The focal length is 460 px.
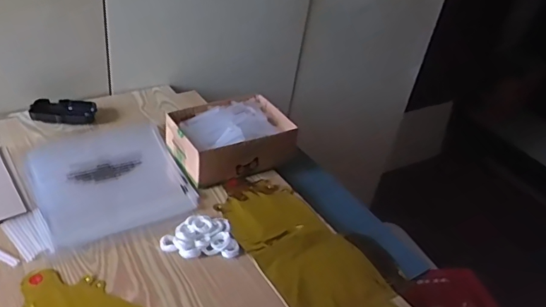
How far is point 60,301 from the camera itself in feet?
1.725

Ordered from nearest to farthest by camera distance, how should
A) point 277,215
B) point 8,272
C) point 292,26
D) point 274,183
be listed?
point 8,272 → point 277,215 → point 274,183 → point 292,26

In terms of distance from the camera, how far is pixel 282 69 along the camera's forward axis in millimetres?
1191

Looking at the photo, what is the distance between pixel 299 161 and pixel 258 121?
98 mm

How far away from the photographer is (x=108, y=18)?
2.735 feet

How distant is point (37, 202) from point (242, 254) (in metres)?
0.304

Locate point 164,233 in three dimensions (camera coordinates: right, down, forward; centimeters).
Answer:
(-15.3, 11.2, 64.2)

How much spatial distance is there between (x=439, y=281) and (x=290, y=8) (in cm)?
72.8

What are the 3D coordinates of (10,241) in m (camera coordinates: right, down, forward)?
(-0.343, 0.115, 0.583)

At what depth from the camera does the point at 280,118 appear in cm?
81.0

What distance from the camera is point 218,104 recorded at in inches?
31.60

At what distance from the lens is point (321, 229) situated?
27.27 inches

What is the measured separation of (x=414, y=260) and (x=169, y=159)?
0.422 m

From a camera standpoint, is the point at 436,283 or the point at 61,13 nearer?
the point at 61,13

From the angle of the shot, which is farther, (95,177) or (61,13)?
(61,13)

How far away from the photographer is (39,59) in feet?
2.701

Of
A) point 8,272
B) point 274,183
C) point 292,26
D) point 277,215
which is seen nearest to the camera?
point 8,272

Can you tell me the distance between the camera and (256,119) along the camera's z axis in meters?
0.795

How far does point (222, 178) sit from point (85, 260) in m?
0.239

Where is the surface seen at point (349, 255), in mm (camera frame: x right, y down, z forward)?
(104, 141, 659)

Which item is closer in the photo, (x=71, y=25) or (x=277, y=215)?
(x=277, y=215)

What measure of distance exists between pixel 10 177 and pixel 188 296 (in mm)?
341

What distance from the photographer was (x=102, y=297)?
1.765 feet
